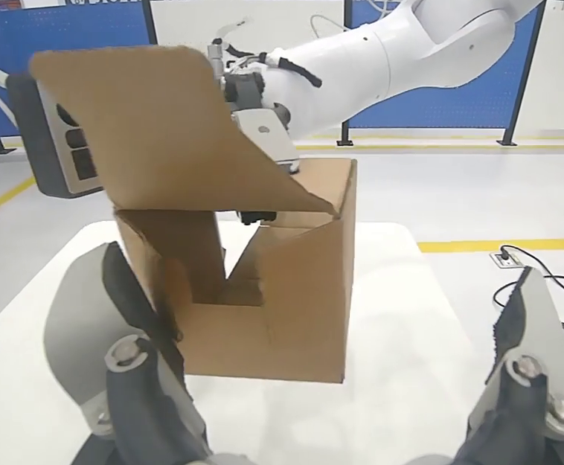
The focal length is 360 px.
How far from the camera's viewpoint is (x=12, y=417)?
1.159 ft

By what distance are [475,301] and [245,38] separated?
250.9 cm

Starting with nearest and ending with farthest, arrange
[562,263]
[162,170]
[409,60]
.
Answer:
[162,170], [409,60], [562,263]

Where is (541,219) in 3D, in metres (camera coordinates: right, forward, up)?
(1.475, 1.835, 0.084)

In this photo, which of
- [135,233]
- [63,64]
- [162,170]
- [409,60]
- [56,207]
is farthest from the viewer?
[56,207]

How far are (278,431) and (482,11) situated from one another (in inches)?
18.43

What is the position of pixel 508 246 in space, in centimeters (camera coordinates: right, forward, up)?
(112.1, 162.1, -6.6)

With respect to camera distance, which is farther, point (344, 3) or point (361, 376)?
point (344, 3)

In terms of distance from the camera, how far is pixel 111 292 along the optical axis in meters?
0.093

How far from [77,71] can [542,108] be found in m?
3.792

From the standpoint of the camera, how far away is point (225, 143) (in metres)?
0.089

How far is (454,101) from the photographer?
2.934 meters

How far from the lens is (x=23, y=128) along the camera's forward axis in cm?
20.6

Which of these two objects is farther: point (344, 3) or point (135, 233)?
point (344, 3)

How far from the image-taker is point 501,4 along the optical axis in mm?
344

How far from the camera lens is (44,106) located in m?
0.194

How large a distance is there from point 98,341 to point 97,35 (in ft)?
11.176

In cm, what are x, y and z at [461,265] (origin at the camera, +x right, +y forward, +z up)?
(81.9, 153.0, -14.8)

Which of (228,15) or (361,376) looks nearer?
(361,376)

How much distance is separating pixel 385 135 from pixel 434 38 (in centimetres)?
298.5

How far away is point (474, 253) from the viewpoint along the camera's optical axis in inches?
62.86

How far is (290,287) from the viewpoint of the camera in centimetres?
12.3

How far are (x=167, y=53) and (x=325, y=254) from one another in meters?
0.069
